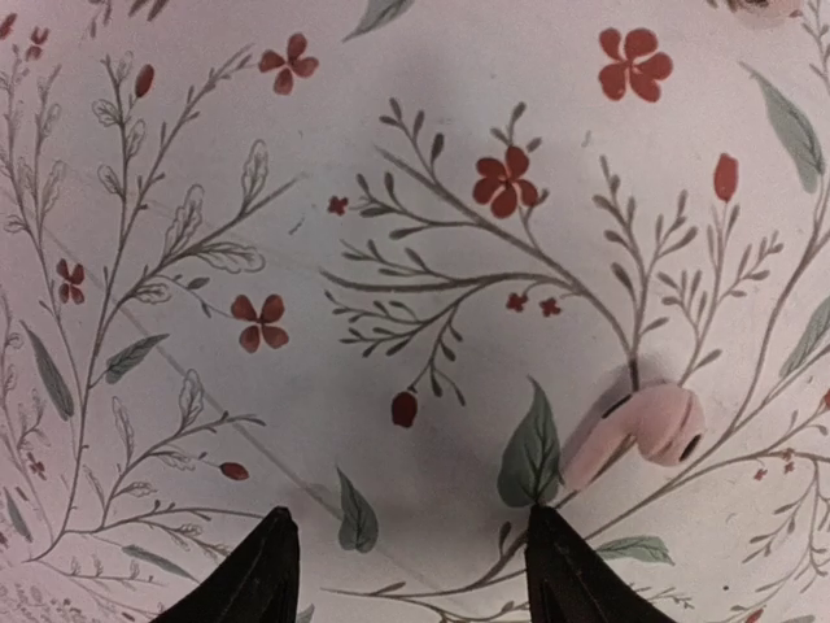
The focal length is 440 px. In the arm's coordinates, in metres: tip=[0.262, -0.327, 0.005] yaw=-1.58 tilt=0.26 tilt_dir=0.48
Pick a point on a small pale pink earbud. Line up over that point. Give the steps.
Small pale pink earbud: at (662, 415)
Where the gripper would land: (414, 519)
Offset right in the image ≈ 0.054 m
Offset up in the image ≈ 0.029 m
Image right, in the arm's axes = (cos(yaw), sin(yaw)) = (cos(-1.58), sin(-1.58)) = (-0.009, -1.000)
Image up, in the arm's axes = (-sin(yaw), cos(yaw)) = (1.000, -0.009)
Move = offset right * image right + offset up * image up = 0.054 * (-0.009, -1.000) + 0.029 * (1.000, -0.009) = (0.029, -0.054) m
Target = tip + move = (0.262, -0.327) + (0.029, -0.054) = (0.291, -0.381) m
Distance to move = sqrt(0.029^2 + (-0.054)^2) = 0.061 m
Lined up before moving (within 0.02 m)? 0.061 >= 0.02, so no
